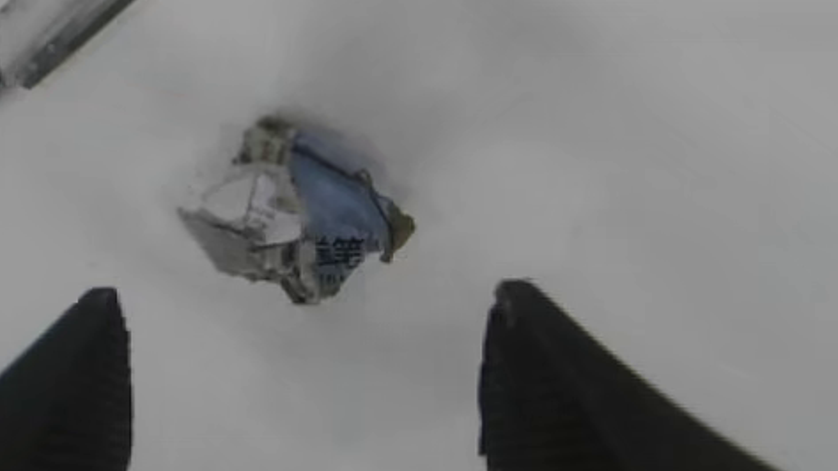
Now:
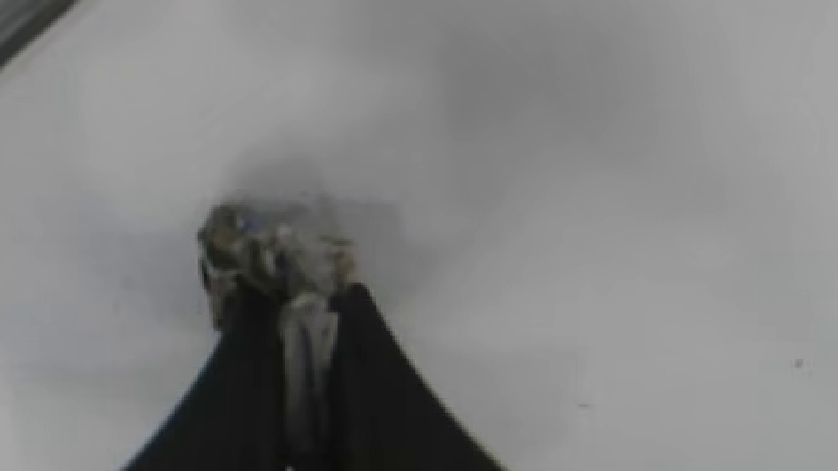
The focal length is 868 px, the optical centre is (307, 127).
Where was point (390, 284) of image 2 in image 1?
[383, 176]
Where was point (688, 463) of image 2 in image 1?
[618, 331]
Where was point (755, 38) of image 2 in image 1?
out of view
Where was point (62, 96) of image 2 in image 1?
[160, 34]
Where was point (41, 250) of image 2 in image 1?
[142, 147]
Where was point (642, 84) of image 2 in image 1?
[549, 23]
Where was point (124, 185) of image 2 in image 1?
[199, 98]
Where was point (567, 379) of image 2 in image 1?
[518, 256]
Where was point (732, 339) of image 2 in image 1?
[639, 223]
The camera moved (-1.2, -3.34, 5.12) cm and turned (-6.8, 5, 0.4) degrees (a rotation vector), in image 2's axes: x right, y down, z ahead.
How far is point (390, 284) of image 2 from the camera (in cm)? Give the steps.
Same point in image 1: (383, 176)
Lens distortion: small
Without the rotation = (383, 176) rotated by (6.8, -5, -0.4) degrees = (307, 73)
Disparity in y = 73 - 284 = -211 px
Pixels from centre = 73 - 127 = -54 px
Depth = (focal length * move down - pixels from centre * move ahead) / disparity = (868 * (-3.34) - (-54) * 5.12) / (-211) = (-2899.12 - (-276.48)) / (-211) = -2622.64 / (-211) = 12.4 cm
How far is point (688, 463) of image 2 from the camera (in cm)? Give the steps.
Same point in image 1: (618, 331)
Lens distortion: small
Without the rotation = (618, 331) rotated by (6.8, -5, -0.4) degrees = (531, 219)
Disparity in y = 219 - 463 = -244 px
Pixels from centre = 219 - 127 = 92 px
Depth = (focal length * move down - pixels from centre * move ahead) / disparity = (868 * (-3.34) - 92 * 5.12) / (-244) = (-2899.12 - 471.04) / (-244) = -3370.16 / (-244) = 13.8 cm
